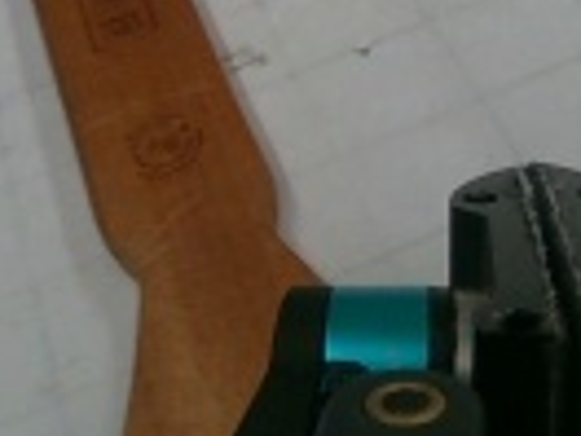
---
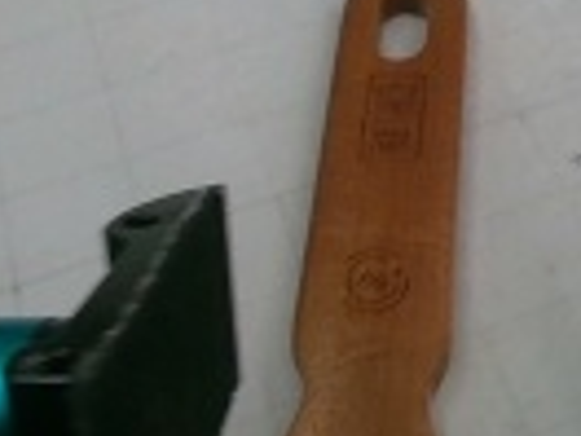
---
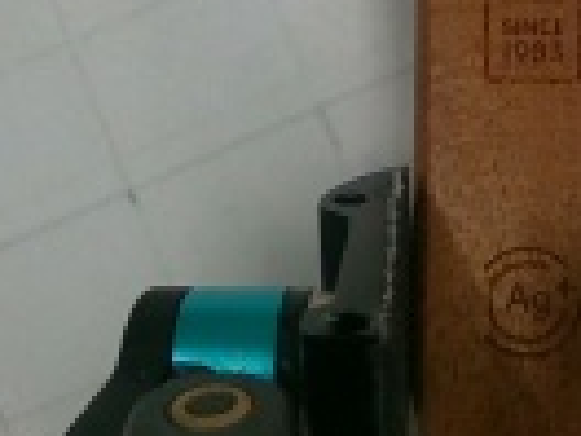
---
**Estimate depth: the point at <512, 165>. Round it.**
0.09 m.

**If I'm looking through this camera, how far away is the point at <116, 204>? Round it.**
Close to 0.12 m.

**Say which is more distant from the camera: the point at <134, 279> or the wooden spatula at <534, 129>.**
The point at <134, 279> is further.

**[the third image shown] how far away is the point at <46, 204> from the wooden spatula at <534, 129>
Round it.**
Best guess: 0.06 m.

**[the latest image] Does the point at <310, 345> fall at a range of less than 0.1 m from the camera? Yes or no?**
Yes

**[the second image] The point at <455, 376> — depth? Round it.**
It's 0.15 m away.

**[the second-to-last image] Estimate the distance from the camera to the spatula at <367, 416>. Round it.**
Roughly 0.14 m from the viewpoint.

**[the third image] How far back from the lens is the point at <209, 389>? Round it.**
That's 0.07 m.

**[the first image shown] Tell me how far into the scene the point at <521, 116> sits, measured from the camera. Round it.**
About 0.14 m.

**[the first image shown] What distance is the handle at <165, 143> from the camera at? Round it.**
That's 0.14 m.

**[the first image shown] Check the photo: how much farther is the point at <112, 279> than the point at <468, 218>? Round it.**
Approximately 0.05 m.

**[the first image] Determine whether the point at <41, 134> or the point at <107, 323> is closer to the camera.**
The point at <107, 323> is closest.

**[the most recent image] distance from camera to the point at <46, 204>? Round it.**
About 0.12 m.

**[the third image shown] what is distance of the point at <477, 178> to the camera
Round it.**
Close to 0.09 m.

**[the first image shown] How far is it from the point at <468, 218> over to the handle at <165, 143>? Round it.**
Around 0.06 m, point to point.

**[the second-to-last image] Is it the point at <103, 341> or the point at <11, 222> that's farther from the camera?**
It would be the point at <11, 222>.

